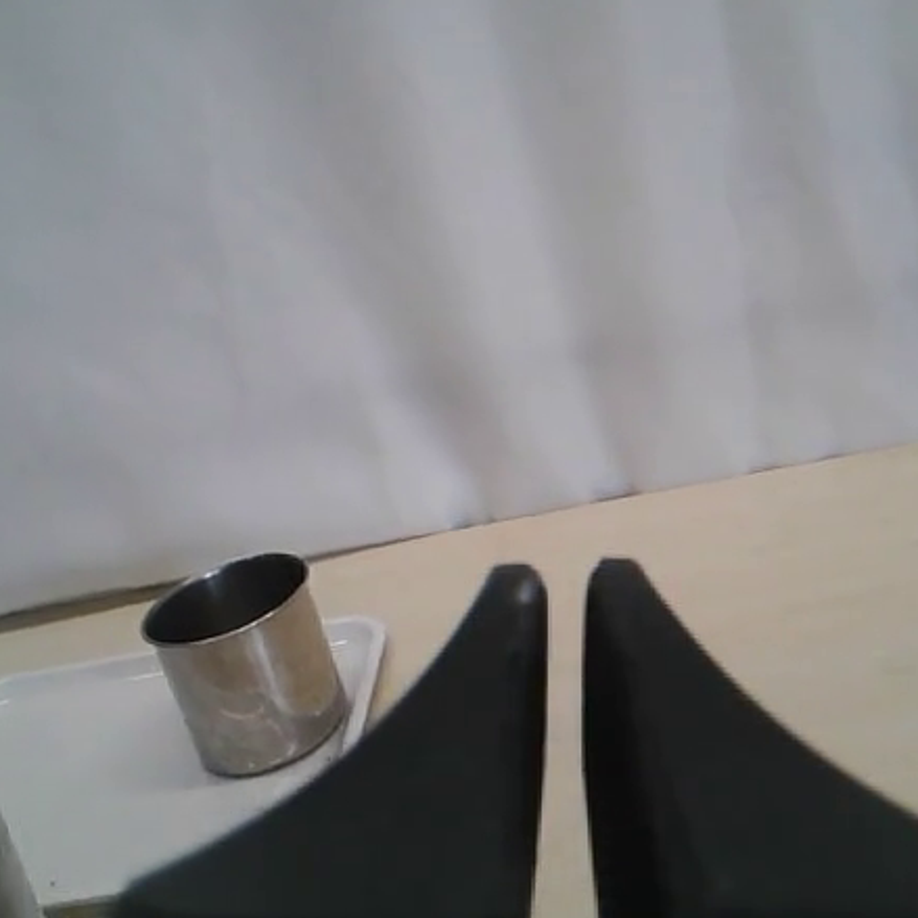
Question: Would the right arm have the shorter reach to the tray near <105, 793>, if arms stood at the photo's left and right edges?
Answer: No

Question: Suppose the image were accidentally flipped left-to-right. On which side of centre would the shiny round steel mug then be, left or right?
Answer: Right

